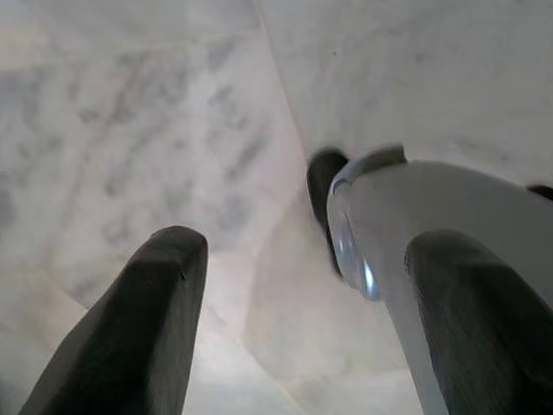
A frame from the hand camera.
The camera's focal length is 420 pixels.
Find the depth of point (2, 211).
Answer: 64.9 centimetres.
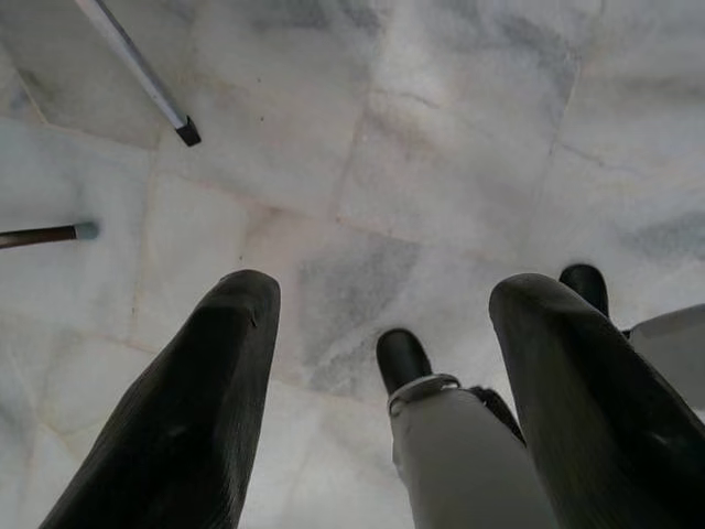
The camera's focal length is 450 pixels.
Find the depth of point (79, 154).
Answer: 66.8 centimetres.
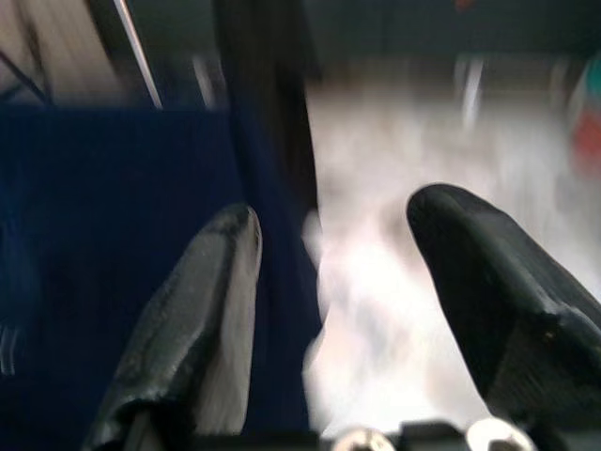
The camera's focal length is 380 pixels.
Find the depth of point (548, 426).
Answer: 6.3 centimetres.
